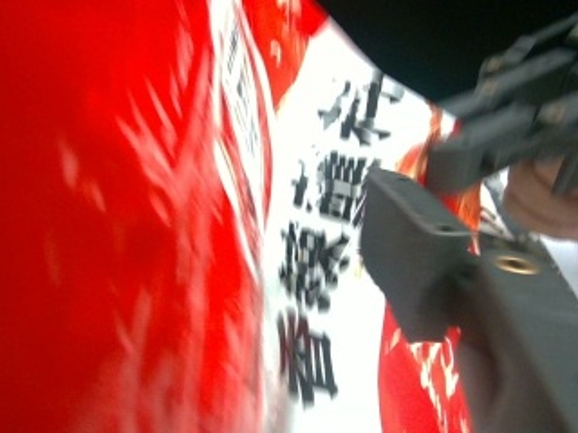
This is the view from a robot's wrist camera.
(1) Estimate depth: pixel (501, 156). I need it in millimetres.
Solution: 148 mm.
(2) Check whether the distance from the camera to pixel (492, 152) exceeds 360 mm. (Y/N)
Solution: N.
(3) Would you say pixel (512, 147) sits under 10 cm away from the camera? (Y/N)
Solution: N.
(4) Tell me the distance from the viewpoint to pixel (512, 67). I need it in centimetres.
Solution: 18.9 cm.
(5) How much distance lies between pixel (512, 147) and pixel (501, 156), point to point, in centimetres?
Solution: 0.5 cm.
